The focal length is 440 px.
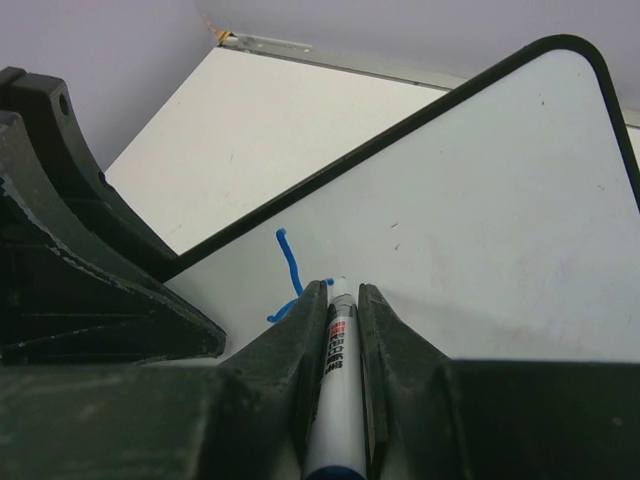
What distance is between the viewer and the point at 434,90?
21.95 inches

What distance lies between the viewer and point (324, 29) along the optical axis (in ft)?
2.08

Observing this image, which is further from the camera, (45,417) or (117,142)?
(117,142)

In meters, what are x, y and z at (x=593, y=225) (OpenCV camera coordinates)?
(0.134, -0.007, 0.203)

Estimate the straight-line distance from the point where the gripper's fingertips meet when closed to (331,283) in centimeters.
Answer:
5.1

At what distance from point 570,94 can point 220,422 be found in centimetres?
20.7

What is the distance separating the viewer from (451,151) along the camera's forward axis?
190 millimetres

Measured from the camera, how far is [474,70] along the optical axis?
0.55m

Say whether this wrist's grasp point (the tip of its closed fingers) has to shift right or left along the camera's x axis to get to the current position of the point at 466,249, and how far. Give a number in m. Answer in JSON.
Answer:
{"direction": "right", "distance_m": 0.062}

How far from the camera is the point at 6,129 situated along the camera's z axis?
0.414 feet

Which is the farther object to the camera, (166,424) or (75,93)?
(75,93)

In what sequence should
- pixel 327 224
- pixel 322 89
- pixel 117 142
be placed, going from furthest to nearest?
pixel 117 142 → pixel 322 89 → pixel 327 224

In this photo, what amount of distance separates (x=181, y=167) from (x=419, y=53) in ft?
1.19

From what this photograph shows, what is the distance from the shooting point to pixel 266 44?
727 mm

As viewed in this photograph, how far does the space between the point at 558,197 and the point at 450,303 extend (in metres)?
0.07

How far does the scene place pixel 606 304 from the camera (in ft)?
0.71

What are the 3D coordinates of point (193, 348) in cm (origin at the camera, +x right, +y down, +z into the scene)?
(-5.5, 4.7, 19.3)

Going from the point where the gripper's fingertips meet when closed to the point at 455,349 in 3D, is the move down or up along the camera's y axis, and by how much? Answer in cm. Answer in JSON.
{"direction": "down", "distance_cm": 3.7}

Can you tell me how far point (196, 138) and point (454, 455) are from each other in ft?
2.17

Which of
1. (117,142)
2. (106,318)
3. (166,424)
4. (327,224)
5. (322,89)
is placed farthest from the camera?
(117,142)

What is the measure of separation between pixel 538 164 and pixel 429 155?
0.05 m

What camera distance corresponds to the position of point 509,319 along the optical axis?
0.21 metres

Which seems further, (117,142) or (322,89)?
(117,142)

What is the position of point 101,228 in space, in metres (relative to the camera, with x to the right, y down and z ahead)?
(-0.086, -0.005, 0.178)

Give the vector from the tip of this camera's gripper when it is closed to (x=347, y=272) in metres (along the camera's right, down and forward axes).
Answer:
(0.005, -0.003, 0.051)

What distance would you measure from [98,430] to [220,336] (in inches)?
6.74

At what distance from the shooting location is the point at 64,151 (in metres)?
0.16
